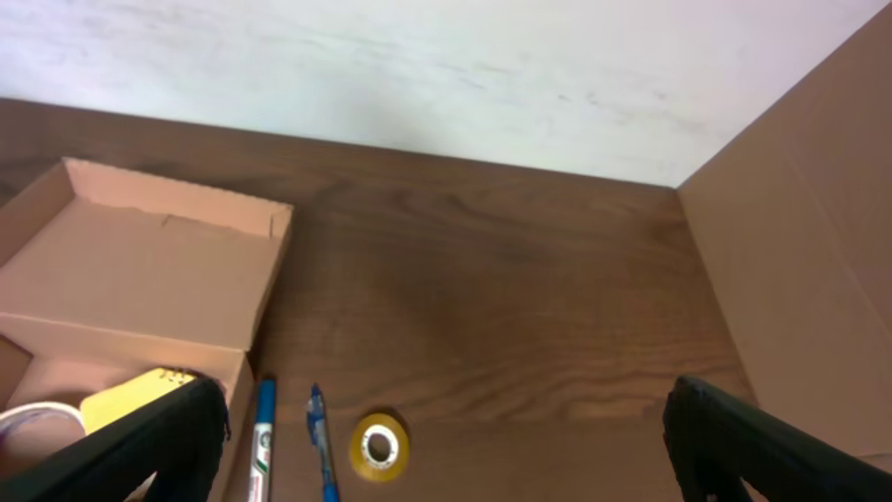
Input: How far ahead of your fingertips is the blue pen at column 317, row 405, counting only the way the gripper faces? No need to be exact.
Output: 10 in
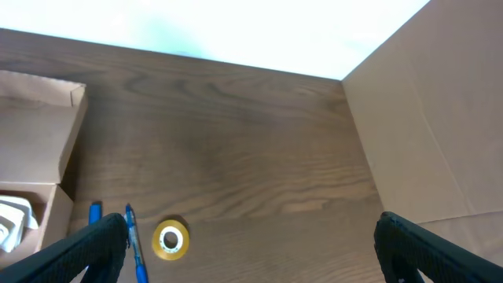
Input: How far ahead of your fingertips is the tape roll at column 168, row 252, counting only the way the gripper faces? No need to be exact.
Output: 8 in
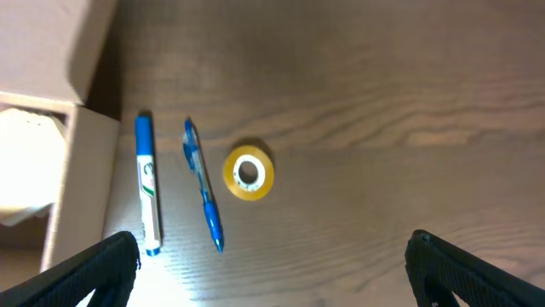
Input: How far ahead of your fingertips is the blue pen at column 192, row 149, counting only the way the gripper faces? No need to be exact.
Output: 8 in
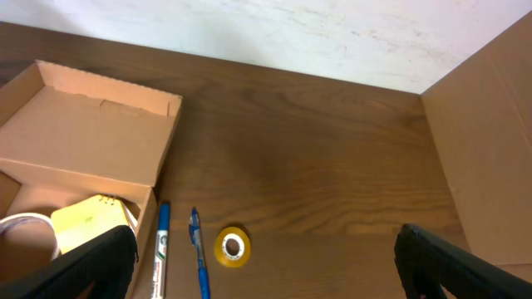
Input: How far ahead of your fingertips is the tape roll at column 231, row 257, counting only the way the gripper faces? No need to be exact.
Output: 9 in
